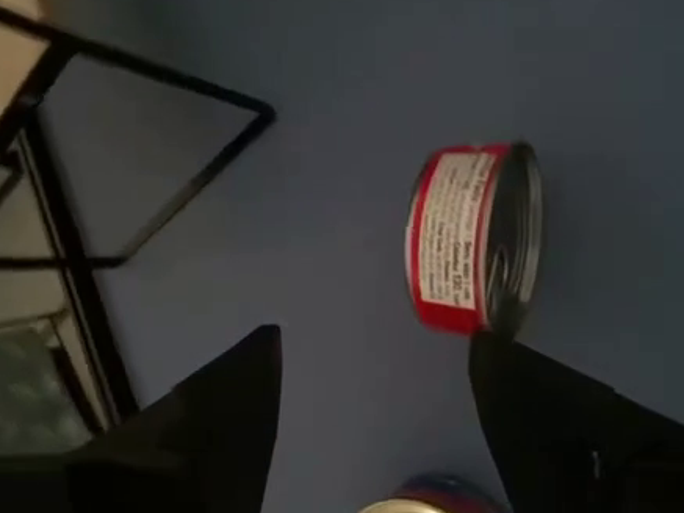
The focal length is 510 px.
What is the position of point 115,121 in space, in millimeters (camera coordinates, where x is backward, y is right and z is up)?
(-447, -201, 120)

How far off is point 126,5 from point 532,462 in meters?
0.482

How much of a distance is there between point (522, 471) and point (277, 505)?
0.321 meters

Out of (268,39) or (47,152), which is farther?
(47,152)

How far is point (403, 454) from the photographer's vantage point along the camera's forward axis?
0.308 m

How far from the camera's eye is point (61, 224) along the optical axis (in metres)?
0.470

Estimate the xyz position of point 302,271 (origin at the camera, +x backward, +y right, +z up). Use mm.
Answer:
(-344, -27, -10)

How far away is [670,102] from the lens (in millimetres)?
230

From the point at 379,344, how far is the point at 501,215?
0.141m

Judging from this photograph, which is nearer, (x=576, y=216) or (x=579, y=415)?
(x=579, y=415)

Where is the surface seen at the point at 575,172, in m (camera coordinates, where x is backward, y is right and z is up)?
(-0.253, 0.117, 0.042)

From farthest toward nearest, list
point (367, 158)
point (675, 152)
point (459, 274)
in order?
point (367, 158), point (675, 152), point (459, 274)

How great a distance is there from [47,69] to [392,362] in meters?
0.240

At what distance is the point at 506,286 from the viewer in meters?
0.217

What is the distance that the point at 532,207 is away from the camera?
0.780 ft

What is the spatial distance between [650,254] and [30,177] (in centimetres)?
50.8

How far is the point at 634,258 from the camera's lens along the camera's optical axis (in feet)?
0.787

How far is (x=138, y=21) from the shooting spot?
1.396 ft

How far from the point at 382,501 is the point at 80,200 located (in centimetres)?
38.9

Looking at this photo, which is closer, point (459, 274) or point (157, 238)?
point (459, 274)

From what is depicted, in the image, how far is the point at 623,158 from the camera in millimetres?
241

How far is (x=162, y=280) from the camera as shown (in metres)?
0.421

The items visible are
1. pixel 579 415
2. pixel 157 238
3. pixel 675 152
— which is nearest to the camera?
pixel 579 415
